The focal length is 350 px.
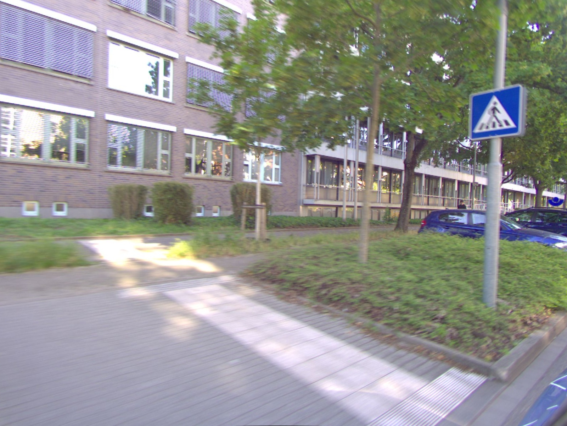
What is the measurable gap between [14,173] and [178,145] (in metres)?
6.96

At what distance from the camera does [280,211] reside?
22.7 metres

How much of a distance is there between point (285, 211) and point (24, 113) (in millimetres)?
14278

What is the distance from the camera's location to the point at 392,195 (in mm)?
31886

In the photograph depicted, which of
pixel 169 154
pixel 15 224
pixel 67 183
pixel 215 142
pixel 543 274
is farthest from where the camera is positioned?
pixel 215 142

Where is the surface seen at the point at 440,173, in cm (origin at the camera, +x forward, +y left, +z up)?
(3529, -1568, 382)

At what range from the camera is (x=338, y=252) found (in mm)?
6601

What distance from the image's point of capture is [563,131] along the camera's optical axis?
46.4ft

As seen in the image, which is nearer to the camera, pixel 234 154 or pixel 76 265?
pixel 76 265

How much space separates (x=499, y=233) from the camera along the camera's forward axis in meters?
10.0

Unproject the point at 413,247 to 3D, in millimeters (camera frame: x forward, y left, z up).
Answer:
(7330, -2686, -698)

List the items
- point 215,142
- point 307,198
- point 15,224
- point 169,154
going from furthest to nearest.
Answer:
point 307,198 > point 215,142 > point 169,154 > point 15,224

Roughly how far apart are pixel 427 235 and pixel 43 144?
14736mm

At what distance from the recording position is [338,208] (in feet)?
87.7

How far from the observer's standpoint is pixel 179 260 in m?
7.41

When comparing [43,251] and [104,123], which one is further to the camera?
[104,123]

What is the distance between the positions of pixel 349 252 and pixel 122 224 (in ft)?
26.8

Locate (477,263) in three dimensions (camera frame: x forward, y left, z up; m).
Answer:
(5.89, -3.22, -0.81)

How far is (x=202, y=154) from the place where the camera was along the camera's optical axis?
62.3 ft

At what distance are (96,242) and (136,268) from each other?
11.2 ft

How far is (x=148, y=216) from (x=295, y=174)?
10995 mm

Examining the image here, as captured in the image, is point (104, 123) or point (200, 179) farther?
point (200, 179)

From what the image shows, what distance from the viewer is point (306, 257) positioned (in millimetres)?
5993
